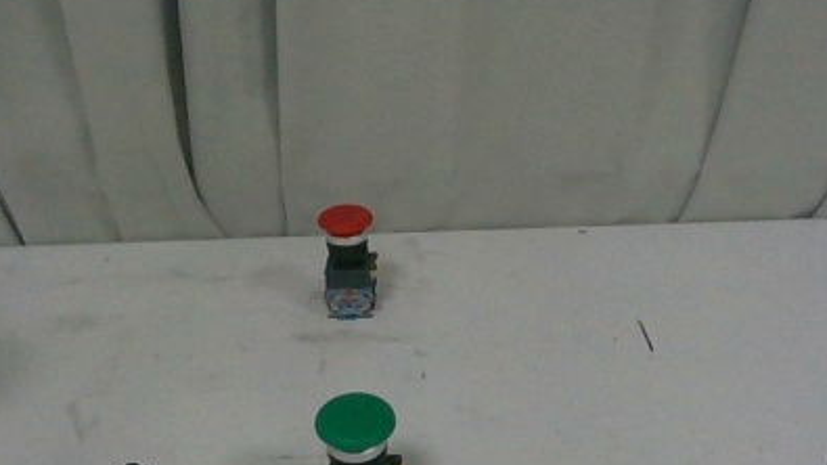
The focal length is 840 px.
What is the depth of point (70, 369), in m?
0.563
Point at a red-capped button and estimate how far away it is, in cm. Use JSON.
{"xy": [344, 218], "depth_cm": 58.1}
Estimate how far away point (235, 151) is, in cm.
66.1
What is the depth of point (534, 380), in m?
0.537
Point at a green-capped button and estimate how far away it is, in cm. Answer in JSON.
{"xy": [354, 422], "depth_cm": 39.2}
